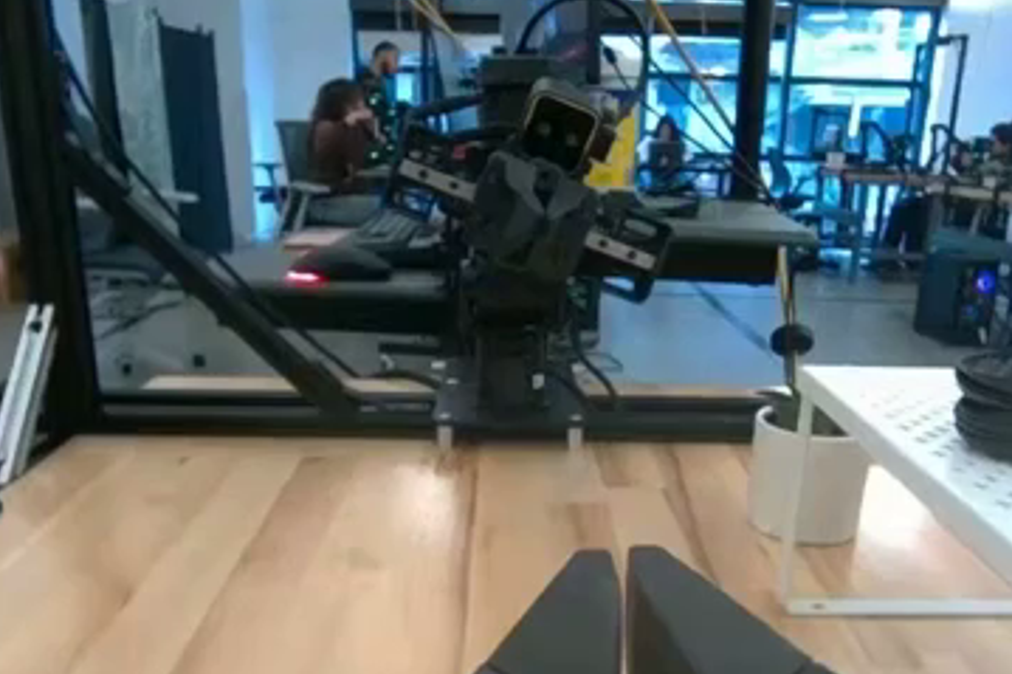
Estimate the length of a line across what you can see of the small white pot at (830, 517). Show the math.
Physical size ≈ 7.0 cm
Edge pixels: (752, 469), (863, 490)
Size in pixels = sqrt((863 - 752)^2 + (490 - 469)^2) = 113 px
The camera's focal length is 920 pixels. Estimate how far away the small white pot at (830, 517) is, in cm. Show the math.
Distance = focal length * physical size / size in pixels = 920 * 7.0 / 113 = 57.0 cm
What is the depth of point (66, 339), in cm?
72.6
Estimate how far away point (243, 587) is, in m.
0.517
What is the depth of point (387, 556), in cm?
55.6
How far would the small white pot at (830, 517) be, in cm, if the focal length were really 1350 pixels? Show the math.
Distance = focal length * physical size / size in pixels = 1350 * 7.0 / 113 = 83.6 cm
